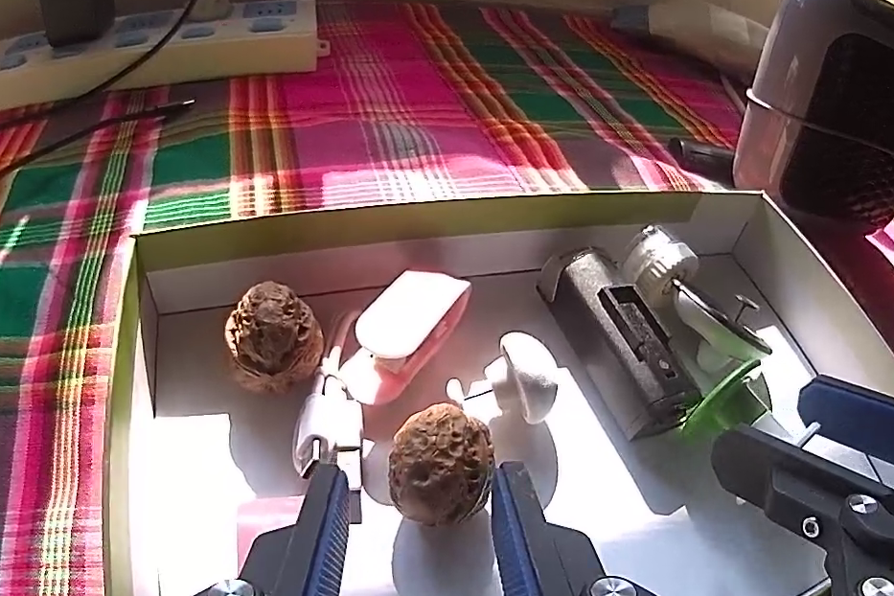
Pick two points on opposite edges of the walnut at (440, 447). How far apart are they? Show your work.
Physical span ≈ 2.9 cm
Endpoints: (440, 404), (440, 524)
Span in pixels = 524 − 404 = 120 px
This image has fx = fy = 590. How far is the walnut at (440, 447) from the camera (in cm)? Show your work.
Distance from the camera = focal length × physical span ÷ span in pixels = 590 × 2.9 ÷ 120 = 14.3 cm
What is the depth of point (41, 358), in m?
0.168
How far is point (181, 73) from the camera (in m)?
0.300
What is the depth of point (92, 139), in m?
0.261
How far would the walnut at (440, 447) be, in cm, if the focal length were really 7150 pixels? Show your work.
Distance from the camera = focal length × physical span ÷ span in pixels = 7150 × 2.9 ÷ 120 = 172.8 cm
